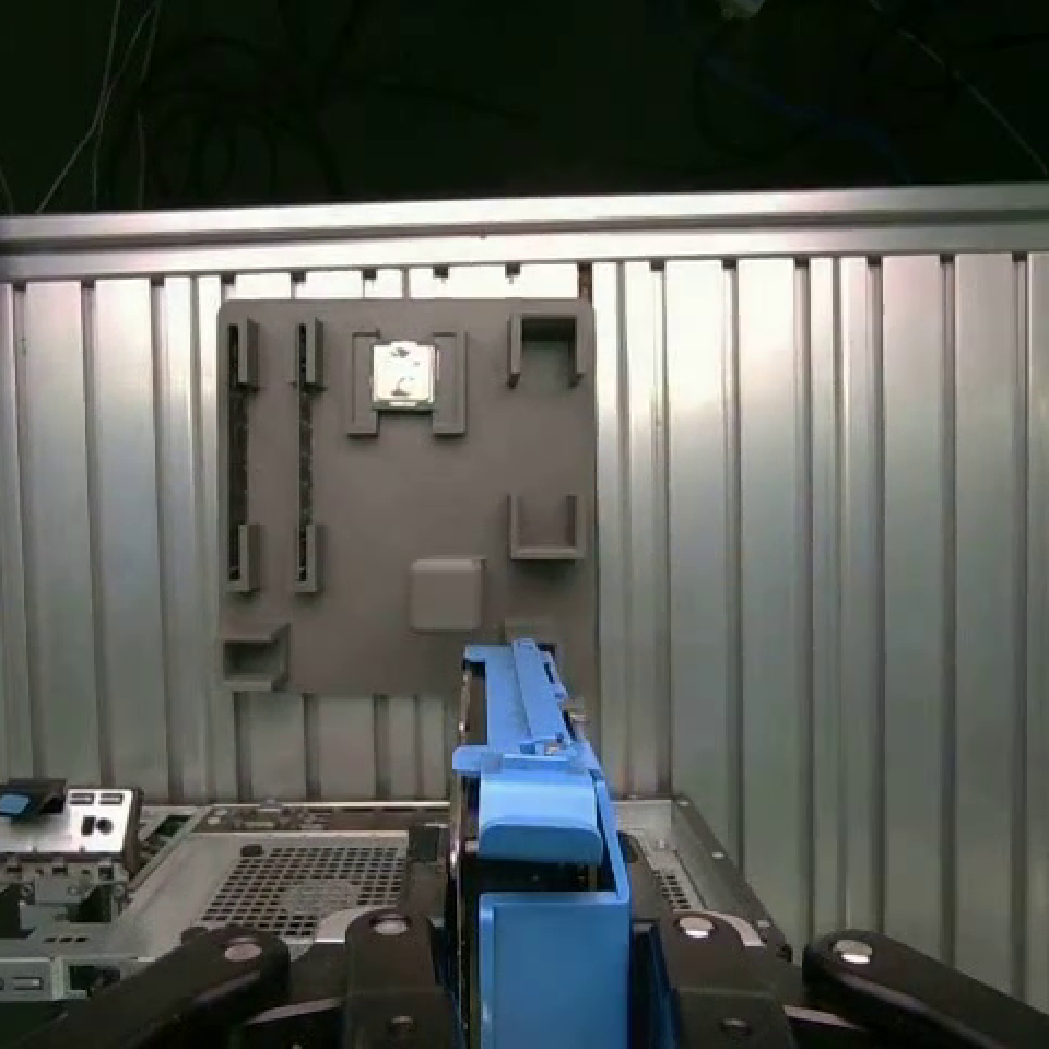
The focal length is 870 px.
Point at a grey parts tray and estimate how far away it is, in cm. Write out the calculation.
Position in the image: (409, 464)
Endpoints: (407, 302), (407, 693)
Apparent size = 693 - 302 = 391 px
Real size ~ 21.4 cm
Distance from the camera = focal length * real size / apparent size = 870 * 21.4 / 391 = 47.6 cm
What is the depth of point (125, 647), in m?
0.49
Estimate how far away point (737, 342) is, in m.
0.47
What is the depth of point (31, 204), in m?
1.31
